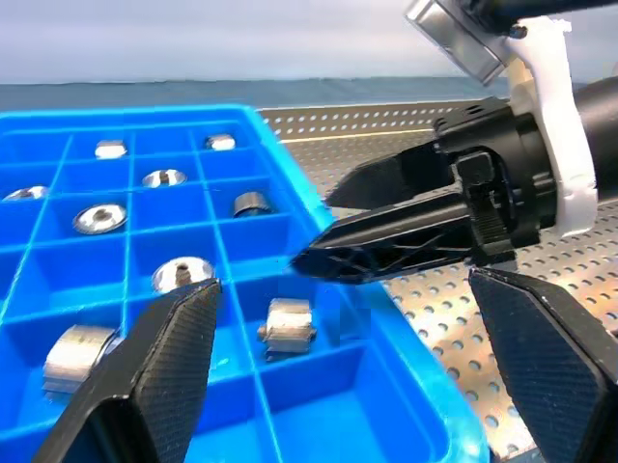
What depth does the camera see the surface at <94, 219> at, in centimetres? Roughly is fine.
24

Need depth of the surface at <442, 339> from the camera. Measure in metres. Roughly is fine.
0.28

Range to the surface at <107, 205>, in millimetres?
246

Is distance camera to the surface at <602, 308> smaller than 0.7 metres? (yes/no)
Yes

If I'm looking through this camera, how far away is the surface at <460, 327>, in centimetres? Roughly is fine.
29

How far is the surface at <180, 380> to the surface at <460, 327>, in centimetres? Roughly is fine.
26

